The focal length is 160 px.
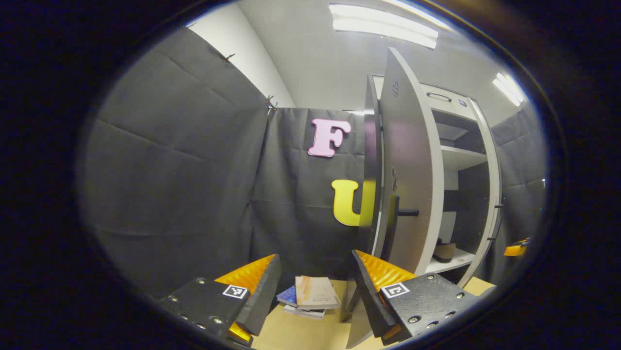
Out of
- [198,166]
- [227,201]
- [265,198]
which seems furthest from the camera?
[265,198]

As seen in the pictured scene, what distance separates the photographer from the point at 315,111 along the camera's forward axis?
1.264m

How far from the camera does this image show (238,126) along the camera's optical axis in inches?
36.50

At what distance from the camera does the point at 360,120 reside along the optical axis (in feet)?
3.903

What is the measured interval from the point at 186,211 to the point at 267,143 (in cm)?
87.7

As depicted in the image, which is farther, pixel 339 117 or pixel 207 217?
pixel 339 117

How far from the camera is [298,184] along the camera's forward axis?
1.100 m

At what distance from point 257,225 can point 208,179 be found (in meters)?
0.533

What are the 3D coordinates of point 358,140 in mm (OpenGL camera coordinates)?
(372, 321, -1142)

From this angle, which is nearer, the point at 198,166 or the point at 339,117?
the point at 198,166

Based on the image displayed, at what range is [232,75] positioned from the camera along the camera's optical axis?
29.73 inches

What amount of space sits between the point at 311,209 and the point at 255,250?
54.9 cm

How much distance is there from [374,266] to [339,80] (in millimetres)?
2834

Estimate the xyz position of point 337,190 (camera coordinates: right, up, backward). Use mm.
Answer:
(188, -104, -1056)

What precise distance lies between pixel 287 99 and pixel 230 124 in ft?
6.626

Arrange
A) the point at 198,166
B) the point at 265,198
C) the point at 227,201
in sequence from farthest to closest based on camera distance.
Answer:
the point at 265,198 → the point at 227,201 → the point at 198,166

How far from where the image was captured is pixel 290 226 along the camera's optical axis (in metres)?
1.018

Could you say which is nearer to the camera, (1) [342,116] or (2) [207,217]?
(2) [207,217]

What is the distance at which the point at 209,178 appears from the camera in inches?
27.82

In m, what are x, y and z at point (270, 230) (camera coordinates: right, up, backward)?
(-0.287, -0.429, -1.020)

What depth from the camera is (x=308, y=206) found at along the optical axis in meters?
1.050

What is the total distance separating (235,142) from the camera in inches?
35.99

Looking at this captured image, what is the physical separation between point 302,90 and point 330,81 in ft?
1.895
